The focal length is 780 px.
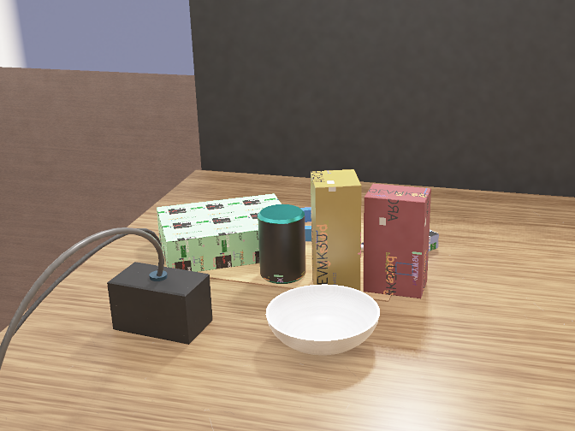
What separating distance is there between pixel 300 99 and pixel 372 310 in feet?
2.406

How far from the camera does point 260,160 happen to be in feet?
5.857

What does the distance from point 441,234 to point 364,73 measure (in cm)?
42.7

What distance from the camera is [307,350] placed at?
1013mm

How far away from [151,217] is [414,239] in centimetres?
58.3

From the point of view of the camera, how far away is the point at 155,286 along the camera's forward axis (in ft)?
3.541

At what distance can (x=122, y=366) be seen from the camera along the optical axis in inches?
41.00

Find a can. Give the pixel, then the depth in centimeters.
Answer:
[281,244], 120.8 centimeters

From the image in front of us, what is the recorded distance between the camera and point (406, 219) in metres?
1.138

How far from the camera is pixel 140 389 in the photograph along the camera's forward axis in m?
0.991

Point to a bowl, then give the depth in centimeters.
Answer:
(323,318), 112.5 centimeters

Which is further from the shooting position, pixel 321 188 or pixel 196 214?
pixel 196 214

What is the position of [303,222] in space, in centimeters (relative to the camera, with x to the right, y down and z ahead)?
(2.5, 1.1, 122.0)

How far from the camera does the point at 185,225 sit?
131.5 centimetres

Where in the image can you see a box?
(212, 233)

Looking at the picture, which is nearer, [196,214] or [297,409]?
[297,409]

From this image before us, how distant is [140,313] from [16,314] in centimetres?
30.7

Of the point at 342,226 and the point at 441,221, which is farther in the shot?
the point at 441,221

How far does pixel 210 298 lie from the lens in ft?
3.690

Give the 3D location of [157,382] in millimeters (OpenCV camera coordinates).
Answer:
(-165, 213, 1004)
